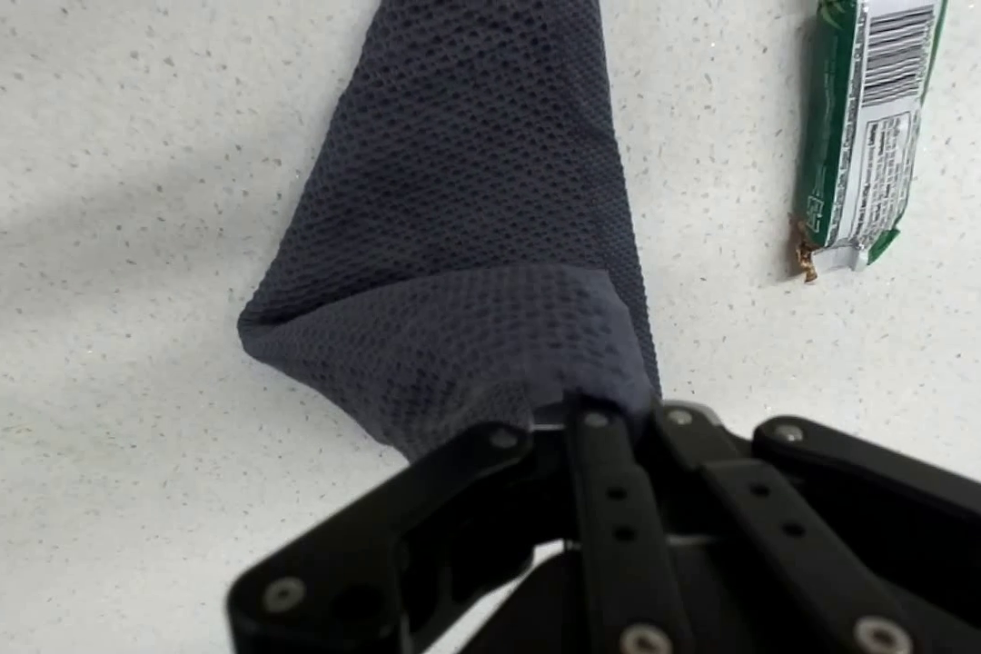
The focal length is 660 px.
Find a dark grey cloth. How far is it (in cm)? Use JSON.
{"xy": [483, 164], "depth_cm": 26.2}
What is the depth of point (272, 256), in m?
0.292
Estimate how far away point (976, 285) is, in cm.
32.6
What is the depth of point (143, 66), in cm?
24.9
